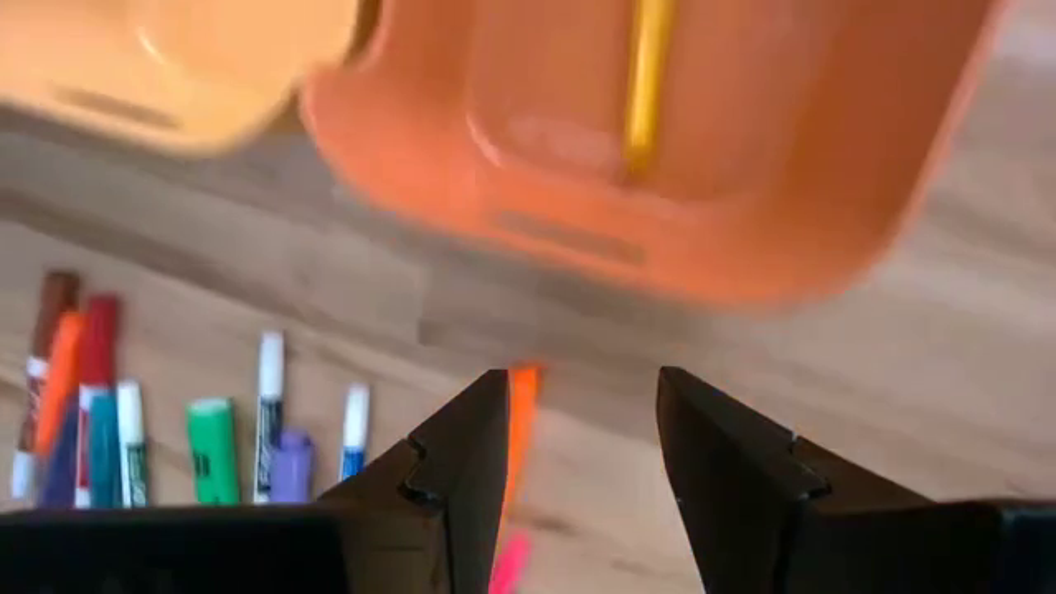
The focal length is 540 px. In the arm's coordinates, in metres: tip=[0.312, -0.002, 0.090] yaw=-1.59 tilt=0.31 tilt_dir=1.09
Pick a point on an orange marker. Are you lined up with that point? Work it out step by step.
Orange marker: at (60, 386)
Going straight down, the gripper lands at: (633, 292)
Error right in the image ≈ -0.274 m
Error up in the image ≈ -0.060 m
Image right, in the arm's axes = (cos(yaw), sin(yaw)) = (cos(-1.59), sin(-1.59)) = (-0.019, -1.000)
Image up, in the arm's axes = (-sin(yaw), cos(yaw)) = (1.000, -0.019)
Move = error right × image right + error up × image up = -0.274 × (-0.019, -1.000) + (-0.060) × (1.000, -0.019) = (-0.055, 0.275) m
Target = tip + move = (0.312, -0.002) + (-0.055, 0.275) = (0.257, 0.273) m
Length of the move = √((-0.055)² + 0.275²) = 0.280 m
Lined up (within 0.02 m)? 0.280 ≥ 0.02, so no
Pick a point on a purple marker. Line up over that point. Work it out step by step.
Purple marker: at (291, 459)
Going straight down, the gripper lands at: (633, 292)
Error right in the image ≈ -0.147 m
Error up in the image ≈ -0.083 m
Image right, in the arm's axes = (cos(yaw), sin(yaw)) = (cos(-1.59), sin(-1.59)) = (-0.019, -1.000)
Image up, in the arm's axes = (-sin(yaw), cos(yaw)) = (1.000, -0.019)
Move = error right × image right + error up × image up = -0.147 × (-0.019, -1.000) + (-0.083) × (1.000, -0.019) = (-0.080, 0.149) m
Target = tip + move = (0.312, -0.002) + (-0.080, 0.149) = (0.232, 0.147) m
Length of the move = √((-0.080)² + 0.149²) = 0.169 m
Already lined up (within 0.02 m)? 0.169 ≥ 0.02, so no
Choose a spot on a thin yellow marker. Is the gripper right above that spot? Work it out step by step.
Thin yellow marker: at (647, 99)
Going straight down, the gripper lands at: (633, 292)
Error right in the image ≈ 0.002 m
Error up in the image ≈ 0.068 m
Image right, in the arm's axes = (cos(yaw), sin(yaw)) = (cos(-1.59), sin(-1.59)) = (-0.019, -1.000)
Image up, in the arm's axes = (-sin(yaw), cos(yaw)) = (1.000, -0.019)
Move = error right × image right + error up × image up = 0.002 × (-0.019, -1.000) + 0.068 × (1.000, -0.019) = (0.068, -0.003) m
Target = tip + move = (0.312, -0.002) + (0.068, -0.003) = (0.380, -0.005) m
Length of the move = √(0.068² + (-0.003)²) = 0.068 m
Lined up (within 0.02 m)? 0.068 ≥ 0.02, so no
